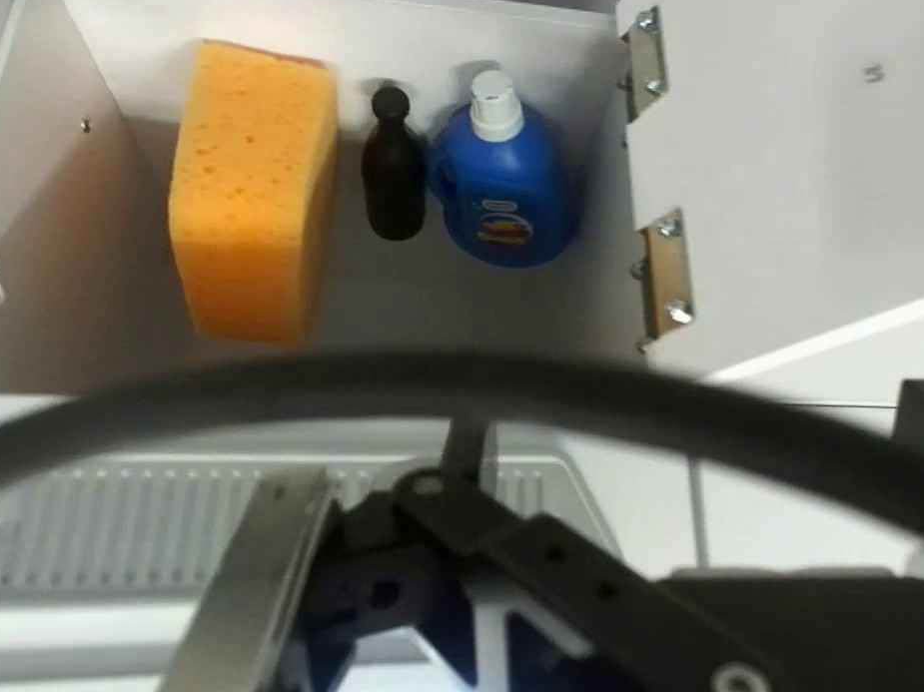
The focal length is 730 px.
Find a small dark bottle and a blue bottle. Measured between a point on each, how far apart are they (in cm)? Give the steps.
Small dark bottle: at (395, 172), depth ≈ 37.3 cm
Blue bottle: at (508, 189), depth ≈ 36.2 cm
Offset in the image plane ≈ 6.0 cm
Depth offset = 37.3 - 36.2 = 1.1 cm
Straight-line distance = sqrt(offset in the image plane^2 + depth offset^2) = sqrt(6.0^2 + 1.1^2) = 6.1 cm
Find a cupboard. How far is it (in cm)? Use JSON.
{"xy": [379, 312], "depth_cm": 42.2}
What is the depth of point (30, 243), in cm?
27.9
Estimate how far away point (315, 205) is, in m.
0.33
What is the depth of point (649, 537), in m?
0.23
